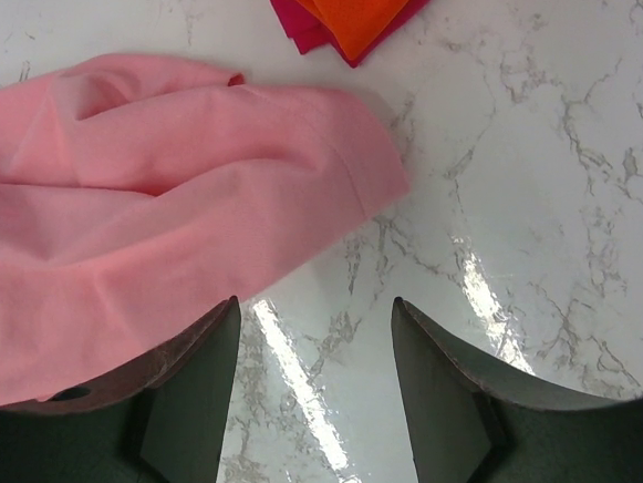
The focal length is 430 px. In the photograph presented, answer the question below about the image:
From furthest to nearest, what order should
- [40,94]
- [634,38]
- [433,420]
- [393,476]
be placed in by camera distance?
[40,94]
[393,476]
[634,38]
[433,420]

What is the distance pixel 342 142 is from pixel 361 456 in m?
0.144

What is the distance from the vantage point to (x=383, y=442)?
0.198m

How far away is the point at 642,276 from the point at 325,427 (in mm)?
151

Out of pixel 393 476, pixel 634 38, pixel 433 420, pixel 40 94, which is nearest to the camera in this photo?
pixel 433 420

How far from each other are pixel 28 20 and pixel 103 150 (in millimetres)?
97

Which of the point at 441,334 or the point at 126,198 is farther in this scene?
the point at 126,198

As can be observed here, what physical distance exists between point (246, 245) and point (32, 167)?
123mm

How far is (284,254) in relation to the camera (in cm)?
19.0

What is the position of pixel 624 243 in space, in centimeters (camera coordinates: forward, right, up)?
(17.5, 12.4, -0.1)

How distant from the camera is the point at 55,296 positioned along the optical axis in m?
0.209

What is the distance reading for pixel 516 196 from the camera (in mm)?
183

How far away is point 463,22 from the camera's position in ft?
0.606

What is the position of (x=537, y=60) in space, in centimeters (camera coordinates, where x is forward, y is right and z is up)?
(18.0, 8.9, 7.5)

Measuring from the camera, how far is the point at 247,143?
0.637 feet

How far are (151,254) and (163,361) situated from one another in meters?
0.115

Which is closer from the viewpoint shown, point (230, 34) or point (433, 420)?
point (433, 420)

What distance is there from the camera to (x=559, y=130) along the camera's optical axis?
179 millimetres

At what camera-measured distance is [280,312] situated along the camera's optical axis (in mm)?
206

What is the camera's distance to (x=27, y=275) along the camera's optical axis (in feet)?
0.686

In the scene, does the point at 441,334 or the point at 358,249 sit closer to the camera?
the point at 441,334

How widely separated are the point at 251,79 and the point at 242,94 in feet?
0.058

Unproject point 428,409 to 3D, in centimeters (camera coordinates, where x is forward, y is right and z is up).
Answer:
(10.0, 2.5, -3.9)
